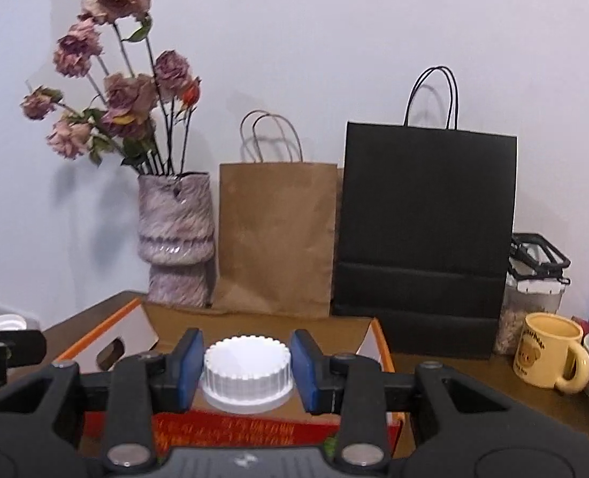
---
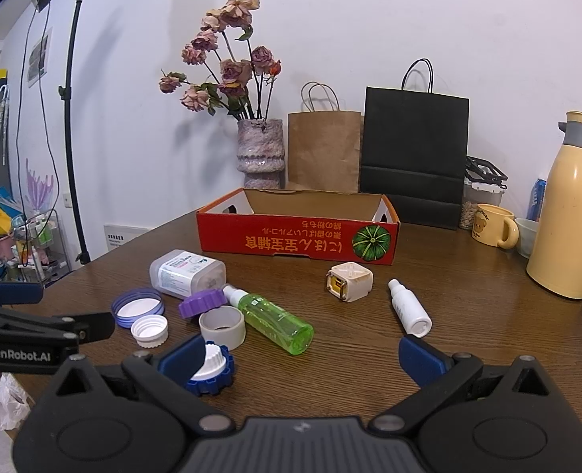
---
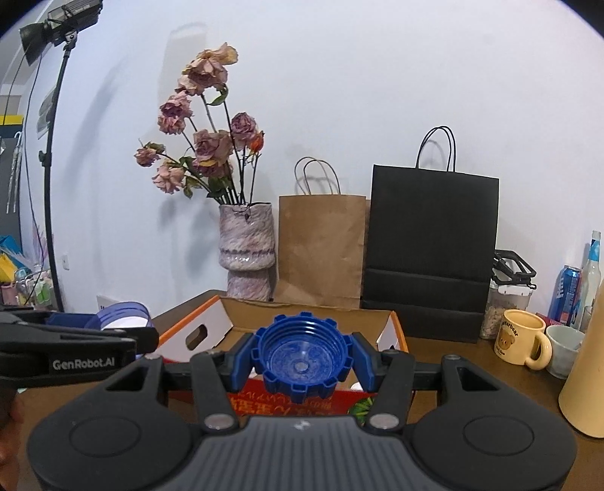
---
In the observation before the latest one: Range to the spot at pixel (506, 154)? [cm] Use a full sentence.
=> The spot at pixel (506, 154) lies at roughly 63.8 centimetres from the camera.
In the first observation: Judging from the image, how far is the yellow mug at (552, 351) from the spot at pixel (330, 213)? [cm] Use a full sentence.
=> Between the yellow mug at (552, 351) and the spot at pixel (330, 213), the distance is 39.4 centimetres.
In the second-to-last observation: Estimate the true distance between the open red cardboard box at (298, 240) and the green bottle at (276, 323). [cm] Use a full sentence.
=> The distance of the open red cardboard box at (298, 240) from the green bottle at (276, 323) is about 21.1 centimetres.
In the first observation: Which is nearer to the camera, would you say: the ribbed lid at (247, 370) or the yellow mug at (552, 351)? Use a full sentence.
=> Of the ribbed lid at (247, 370) and the yellow mug at (552, 351), the camera is closer to the ribbed lid.
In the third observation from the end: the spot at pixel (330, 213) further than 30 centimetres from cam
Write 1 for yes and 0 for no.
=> 1
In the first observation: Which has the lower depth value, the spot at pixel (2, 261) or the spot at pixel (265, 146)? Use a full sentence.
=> In the comparison between the spot at pixel (2, 261) and the spot at pixel (265, 146), the closer to the camera is the spot at pixel (265, 146).
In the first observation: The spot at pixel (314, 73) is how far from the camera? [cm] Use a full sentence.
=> The camera is separated from the spot at pixel (314, 73) by 63.9 centimetres.
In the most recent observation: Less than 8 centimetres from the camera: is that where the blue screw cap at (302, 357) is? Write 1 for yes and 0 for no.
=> 0
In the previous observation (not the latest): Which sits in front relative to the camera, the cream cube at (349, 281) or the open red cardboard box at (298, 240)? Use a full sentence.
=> Of the cream cube at (349, 281) and the open red cardboard box at (298, 240), the shallower in depth is the cream cube.
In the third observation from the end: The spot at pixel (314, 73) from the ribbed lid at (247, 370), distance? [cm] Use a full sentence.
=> The 3D distance between the spot at pixel (314, 73) and the ribbed lid at (247, 370) comes to 61.0 centimetres.
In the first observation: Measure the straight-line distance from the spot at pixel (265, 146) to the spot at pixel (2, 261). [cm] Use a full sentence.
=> The distance from the spot at pixel (265, 146) to the spot at pixel (2, 261) is 83.0 centimetres.
